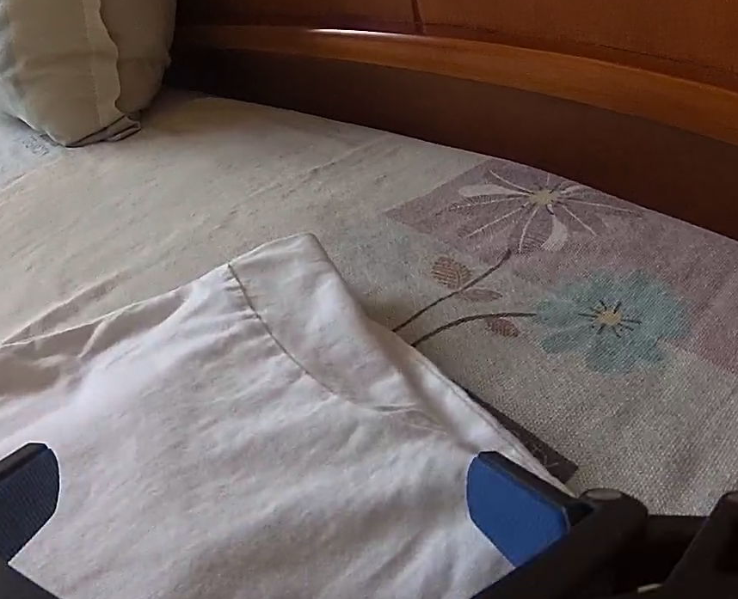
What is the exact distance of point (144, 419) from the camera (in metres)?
0.212

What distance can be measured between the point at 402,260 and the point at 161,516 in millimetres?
173

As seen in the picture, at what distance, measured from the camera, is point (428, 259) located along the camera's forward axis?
1.006 feet

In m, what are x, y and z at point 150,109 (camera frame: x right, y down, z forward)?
(-0.229, -0.205, 0.632)

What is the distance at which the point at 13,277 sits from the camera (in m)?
0.378

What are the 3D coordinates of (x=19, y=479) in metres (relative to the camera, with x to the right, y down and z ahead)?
(-0.063, 0.034, 0.102)

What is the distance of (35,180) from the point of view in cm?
51.5

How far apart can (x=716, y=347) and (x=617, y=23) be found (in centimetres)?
17.3

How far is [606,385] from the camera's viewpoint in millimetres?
223

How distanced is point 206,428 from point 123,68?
1.560ft

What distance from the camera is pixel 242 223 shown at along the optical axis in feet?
1.211

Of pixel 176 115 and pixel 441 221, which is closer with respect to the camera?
pixel 441 221

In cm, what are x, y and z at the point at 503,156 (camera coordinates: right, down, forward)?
(8.8, -9.1, 39.9)

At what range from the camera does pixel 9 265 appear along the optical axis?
39.2 cm

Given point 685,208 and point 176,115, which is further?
point 176,115

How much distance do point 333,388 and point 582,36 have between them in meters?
0.240

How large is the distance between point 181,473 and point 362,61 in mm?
339

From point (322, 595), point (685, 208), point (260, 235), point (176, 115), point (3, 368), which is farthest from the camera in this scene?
point (176, 115)

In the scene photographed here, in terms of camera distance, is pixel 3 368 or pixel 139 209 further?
pixel 139 209

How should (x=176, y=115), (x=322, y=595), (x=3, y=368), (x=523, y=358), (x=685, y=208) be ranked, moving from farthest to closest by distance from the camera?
(x=176, y=115) > (x=685, y=208) > (x=3, y=368) > (x=523, y=358) > (x=322, y=595)

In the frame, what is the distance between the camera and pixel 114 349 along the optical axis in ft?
0.876

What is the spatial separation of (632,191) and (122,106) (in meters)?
0.472

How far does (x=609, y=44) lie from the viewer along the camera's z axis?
0.997ft
